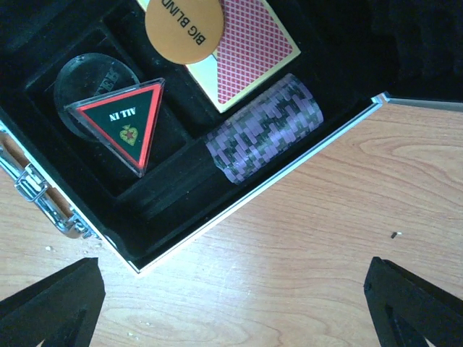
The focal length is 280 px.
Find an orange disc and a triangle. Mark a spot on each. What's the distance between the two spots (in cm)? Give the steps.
Orange disc: at (184, 28), depth ≈ 17.5 cm
Triangle: at (123, 118), depth ≈ 19.6 cm
Offset across the image ≈ 6.9 cm
Depth offset = 19.6 − 17.5 = 2.1 cm
Straight-line distance = √(offset across the image² + depth offset²) = √(6.9² + 2.1²) = 7.2 cm
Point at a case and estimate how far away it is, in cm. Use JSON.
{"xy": [351, 59], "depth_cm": 16.6}
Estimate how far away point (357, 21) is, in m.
0.16
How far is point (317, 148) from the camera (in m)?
0.18
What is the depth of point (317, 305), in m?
0.25
